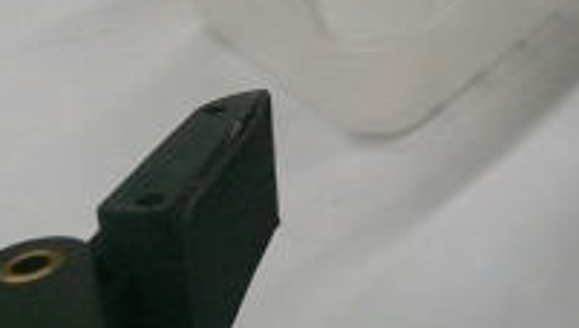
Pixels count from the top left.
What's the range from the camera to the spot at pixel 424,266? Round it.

roughly 19 cm

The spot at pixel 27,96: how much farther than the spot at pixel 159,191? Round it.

roughly 21 cm

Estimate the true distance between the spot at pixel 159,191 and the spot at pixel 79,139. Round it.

roughly 20 cm

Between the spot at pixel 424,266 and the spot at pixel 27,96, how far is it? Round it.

roughly 19 cm

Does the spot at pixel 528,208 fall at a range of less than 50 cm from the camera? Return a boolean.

true

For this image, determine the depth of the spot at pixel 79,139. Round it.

roughly 26 cm

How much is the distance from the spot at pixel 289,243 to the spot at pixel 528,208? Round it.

roughly 8 cm

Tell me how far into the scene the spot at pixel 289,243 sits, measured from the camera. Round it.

roughly 21 cm

